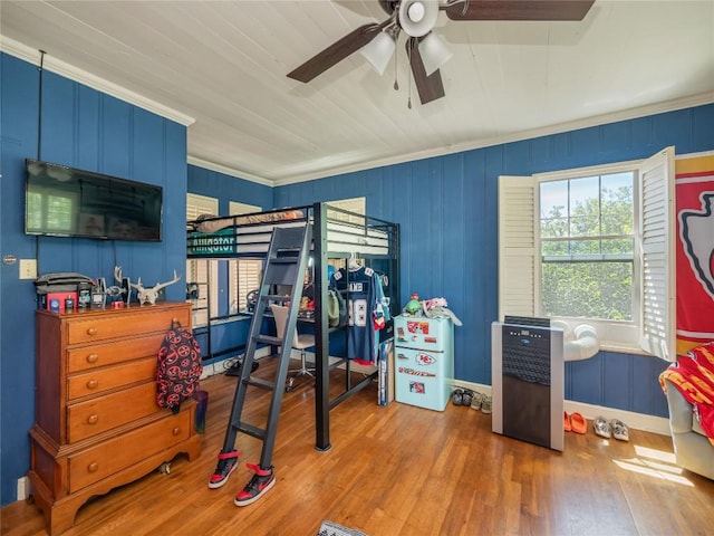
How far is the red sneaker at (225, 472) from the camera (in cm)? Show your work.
Opposite edges: (231, 450), (217, 488)
Physical size parallel to the image plane ~ 26.6 cm
Size in the image = sqrt((231 - 217)**2 + (488 - 450)**2) = 40 px
Focal length ~ 300 px
Distance = focal length * physical size / size in the image = 300 * 26.6 / 40 = 199.5 cm
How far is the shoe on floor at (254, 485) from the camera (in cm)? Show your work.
Opposite edges: (257, 464), (241, 506)
Physical size parallel to the image plane ~ 27.7 cm
Size in the image = sqrt((257 - 241)**2 + (506 - 464)**2) = 45 px
Distance = focal length * physical size / size in the image = 300 * 27.7 / 45 = 184.7 cm
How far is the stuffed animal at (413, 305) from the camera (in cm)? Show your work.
Opposite edges: (414, 292), (414, 315)
Physical size parallel to the image plane ~ 24.5 cm
Size in the image = 315 - 292 = 23 px
Distance = focal length * physical size / size in the image = 300 * 24.5 / 23 = 319.6 cm
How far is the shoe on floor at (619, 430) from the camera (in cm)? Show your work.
Opposite edges: (619, 420), (619, 440)
Physical size parallel to the image plane ~ 17.0 cm
Size in the image = 440 - 420 = 20 px
Distance = focal length * physical size / size in the image = 300 * 17.0 / 20 = 255.0 cm
